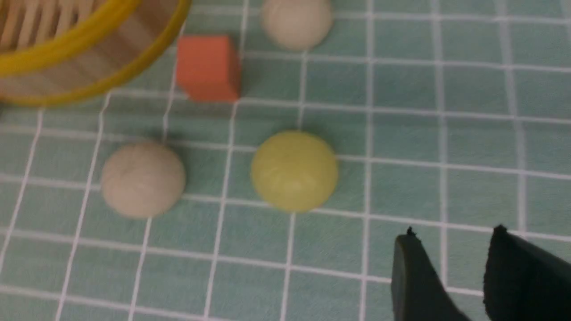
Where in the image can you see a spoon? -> not in the image
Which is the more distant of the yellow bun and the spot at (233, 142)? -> the spot at (233, 142)
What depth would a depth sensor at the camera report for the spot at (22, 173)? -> 30.2 cm
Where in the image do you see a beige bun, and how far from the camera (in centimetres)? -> (142, 179), 25.4 cm
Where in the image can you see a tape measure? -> not in frame
